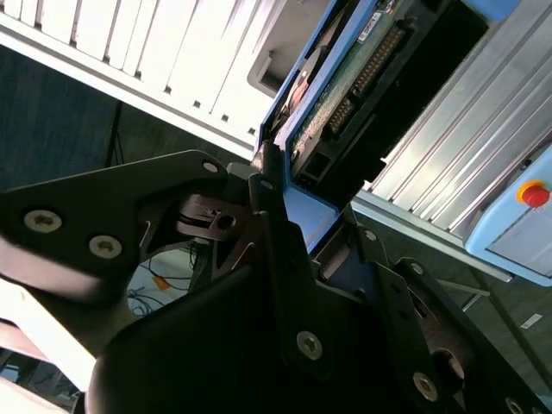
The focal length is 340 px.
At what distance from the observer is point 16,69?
1.204m

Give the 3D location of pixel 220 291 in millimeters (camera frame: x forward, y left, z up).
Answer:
(77, 12, -19)

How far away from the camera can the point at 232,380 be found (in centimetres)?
6.0

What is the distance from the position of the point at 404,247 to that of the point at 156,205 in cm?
162.8

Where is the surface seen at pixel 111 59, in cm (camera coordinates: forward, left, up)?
(41.7, 20.1, 17.9)

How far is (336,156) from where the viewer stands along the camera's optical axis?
13.1 centimetres

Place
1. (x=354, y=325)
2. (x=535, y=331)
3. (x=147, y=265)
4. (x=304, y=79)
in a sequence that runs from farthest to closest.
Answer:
(x=535, y=331), (x=147, y=265), (x=304, y=79), (x=354, y=325)

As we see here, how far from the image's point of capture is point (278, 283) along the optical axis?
78mm

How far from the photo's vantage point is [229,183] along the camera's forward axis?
0.117 metres

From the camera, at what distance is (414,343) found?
8.2cm

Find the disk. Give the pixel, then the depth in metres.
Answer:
[366, 56], 0.117 metres

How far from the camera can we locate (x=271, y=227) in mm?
95

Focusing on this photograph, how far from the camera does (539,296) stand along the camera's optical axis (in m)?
1.784

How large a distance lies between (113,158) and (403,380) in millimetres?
1402

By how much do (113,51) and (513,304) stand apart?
216.5 cm

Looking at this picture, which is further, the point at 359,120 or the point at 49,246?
the point at 359,120

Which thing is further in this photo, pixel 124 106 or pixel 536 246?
pixel 124 106

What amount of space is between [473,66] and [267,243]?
1.477 ft
